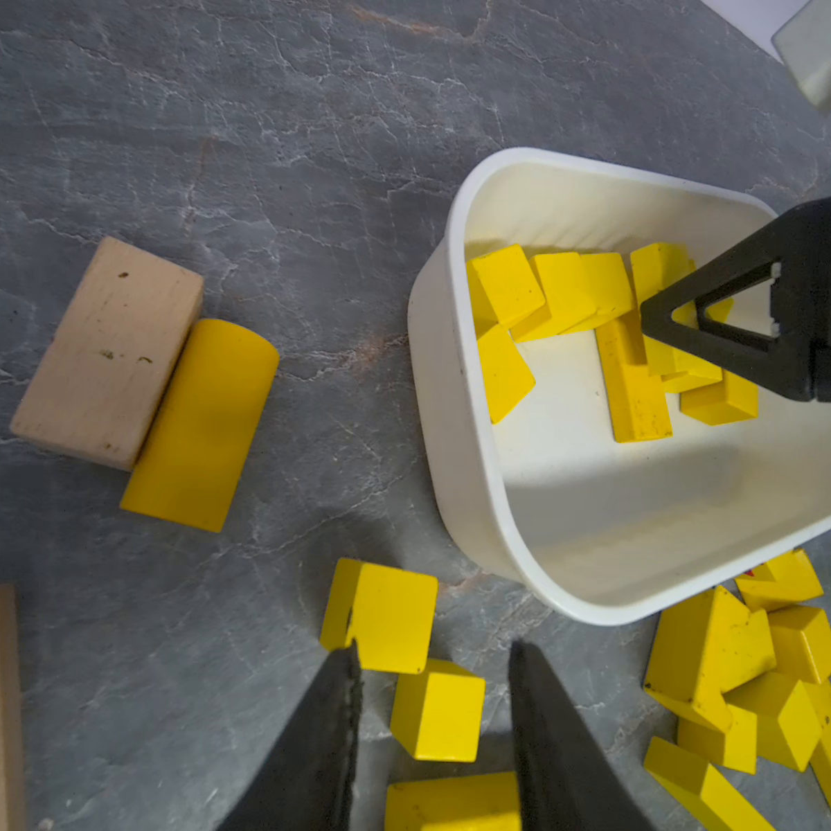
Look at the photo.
After a 2 cm push forward along its pointing axis, is the end effector still shy of the loose yellow cube near (438, 709)? Return JSON.
=> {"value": true}
Do you know how far the fingertips are from the yellow bar near (452, 803), in centimetres? Return JSON.
=> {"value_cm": 10.2}
Tell me whether the loose yellow cube near (438, 709) is above or below the gripper axis in the wrist view, and how far. Use centimetres. Return JSON. Use signs: + is down.
=> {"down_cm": 7.1}
